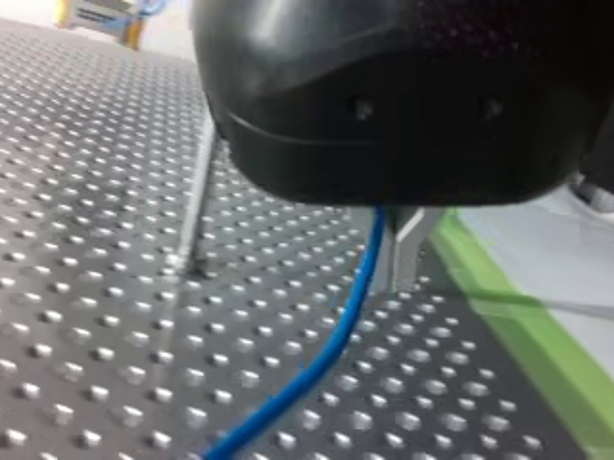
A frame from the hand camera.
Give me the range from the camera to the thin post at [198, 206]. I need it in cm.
Approximately 26.4 centimetres
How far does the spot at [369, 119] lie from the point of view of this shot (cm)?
Approximately 7.9 centimetres
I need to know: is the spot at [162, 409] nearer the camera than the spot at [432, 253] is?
Yes
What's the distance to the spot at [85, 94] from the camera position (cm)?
Approximately 46.9 centimetres
